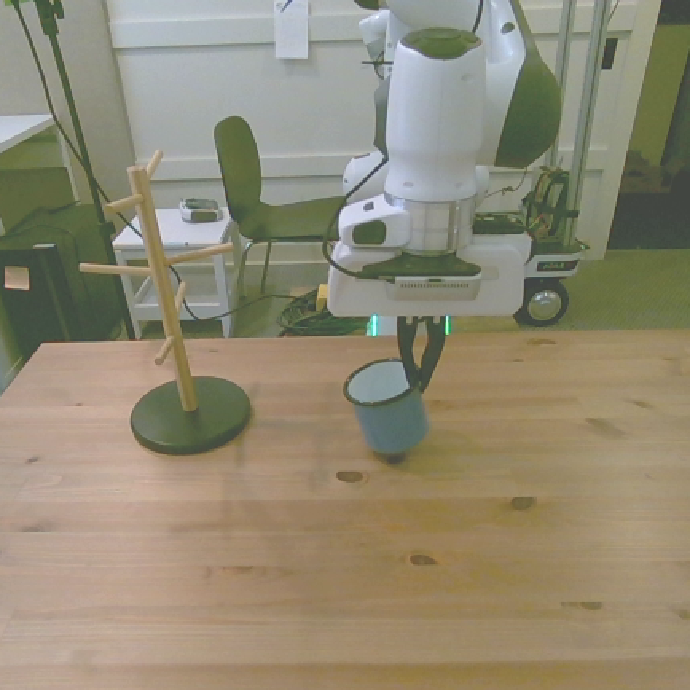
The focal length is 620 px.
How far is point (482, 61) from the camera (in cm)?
50.4
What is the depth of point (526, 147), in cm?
59.2
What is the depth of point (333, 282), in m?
0.612
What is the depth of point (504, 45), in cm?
63.3
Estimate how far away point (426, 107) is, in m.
0.507
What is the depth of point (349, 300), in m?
0.627
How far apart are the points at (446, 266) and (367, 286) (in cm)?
8.0
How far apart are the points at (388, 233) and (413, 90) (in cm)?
12.2
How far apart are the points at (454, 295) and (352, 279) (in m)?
0.105
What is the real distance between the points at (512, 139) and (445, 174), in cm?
10.5
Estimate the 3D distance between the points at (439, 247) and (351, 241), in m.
0.082
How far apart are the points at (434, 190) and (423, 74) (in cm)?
9.3
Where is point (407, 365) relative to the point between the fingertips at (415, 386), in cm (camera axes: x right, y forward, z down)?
-1.3, -2.7, -2.3
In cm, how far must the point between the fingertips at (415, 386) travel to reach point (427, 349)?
5.6
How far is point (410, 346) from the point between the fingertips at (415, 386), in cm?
6.0
